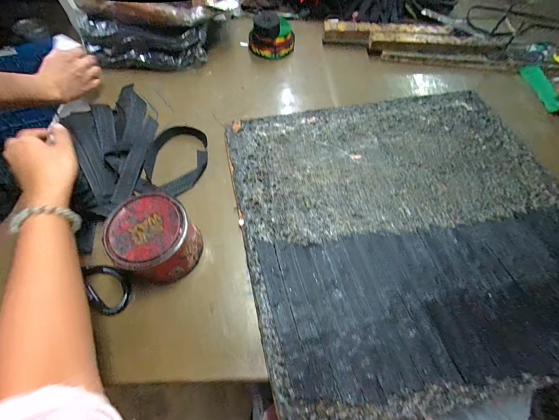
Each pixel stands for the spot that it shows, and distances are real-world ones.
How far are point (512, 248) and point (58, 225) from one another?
62.6 centimetres

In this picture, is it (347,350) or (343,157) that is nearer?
(347,350)

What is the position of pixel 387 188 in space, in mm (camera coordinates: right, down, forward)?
(194, -38, 447)

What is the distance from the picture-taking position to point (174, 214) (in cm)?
32.9

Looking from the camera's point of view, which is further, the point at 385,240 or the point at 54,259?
the point at 385,240

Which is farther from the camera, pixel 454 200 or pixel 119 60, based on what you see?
pixel 119 60

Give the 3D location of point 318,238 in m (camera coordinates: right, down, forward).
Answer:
(0.062, 0.046, 0.397)

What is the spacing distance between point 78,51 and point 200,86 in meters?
0.232

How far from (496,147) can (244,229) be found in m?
0.526

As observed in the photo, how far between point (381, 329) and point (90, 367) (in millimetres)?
334

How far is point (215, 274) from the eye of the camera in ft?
1.242

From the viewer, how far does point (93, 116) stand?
0.477 metres

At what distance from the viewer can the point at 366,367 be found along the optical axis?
12.48 inches

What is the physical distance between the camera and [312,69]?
618 millimetres

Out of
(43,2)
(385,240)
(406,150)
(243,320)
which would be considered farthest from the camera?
(43,2)

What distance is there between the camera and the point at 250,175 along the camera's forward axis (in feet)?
1.480

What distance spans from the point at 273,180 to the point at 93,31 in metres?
0.539

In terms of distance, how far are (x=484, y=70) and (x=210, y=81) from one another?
0.685 m

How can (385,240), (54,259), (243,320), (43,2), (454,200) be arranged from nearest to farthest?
(54,259)
(243,320)
(385,240)
(454,200)
(43,2)

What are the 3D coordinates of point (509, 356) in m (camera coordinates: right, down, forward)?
(0.303, 0.192, 0.329)

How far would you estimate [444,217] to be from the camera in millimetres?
424

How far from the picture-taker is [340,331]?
13.17 inches

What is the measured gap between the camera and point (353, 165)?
0.471m
